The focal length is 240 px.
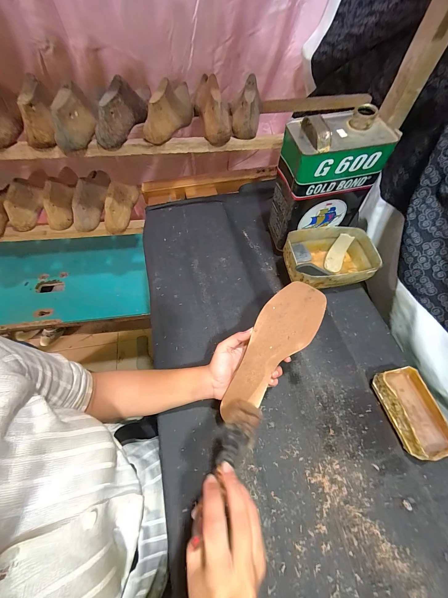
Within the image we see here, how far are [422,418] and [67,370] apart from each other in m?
0.55

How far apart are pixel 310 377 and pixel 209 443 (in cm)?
22.1

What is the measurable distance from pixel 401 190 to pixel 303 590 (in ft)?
2.57

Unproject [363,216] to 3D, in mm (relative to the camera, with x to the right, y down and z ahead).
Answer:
(424, -250, 727)

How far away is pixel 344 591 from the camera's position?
300mm

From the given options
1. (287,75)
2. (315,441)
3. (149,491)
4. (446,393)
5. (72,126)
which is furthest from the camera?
(287,75)

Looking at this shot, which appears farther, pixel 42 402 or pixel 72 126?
pixel 72 126

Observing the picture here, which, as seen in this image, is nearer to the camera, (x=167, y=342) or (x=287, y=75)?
(x=167, y=342)

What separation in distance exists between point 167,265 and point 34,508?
438 mm

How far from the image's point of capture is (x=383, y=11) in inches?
21.12

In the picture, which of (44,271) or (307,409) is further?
(44,271)

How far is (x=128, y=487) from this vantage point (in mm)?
272

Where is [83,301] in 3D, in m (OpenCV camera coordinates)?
(-0.469, 0.008, 0.802)

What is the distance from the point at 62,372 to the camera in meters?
0.32

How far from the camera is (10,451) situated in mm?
190

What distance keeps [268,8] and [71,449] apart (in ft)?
3.50

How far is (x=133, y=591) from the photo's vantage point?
28.8 centimetres

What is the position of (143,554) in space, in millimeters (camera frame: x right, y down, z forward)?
(-103, 324, 304)

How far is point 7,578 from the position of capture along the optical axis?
0.514 ft

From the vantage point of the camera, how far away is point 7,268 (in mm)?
836

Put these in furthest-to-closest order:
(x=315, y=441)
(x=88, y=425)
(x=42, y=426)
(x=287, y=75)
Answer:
1. (x=287, y=75)
2. (x=315, y=441)
3. (x=88, y=425)
4. (x=42, y=426)

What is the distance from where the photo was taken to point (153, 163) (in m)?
0.86

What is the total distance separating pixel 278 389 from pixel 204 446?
0.15m
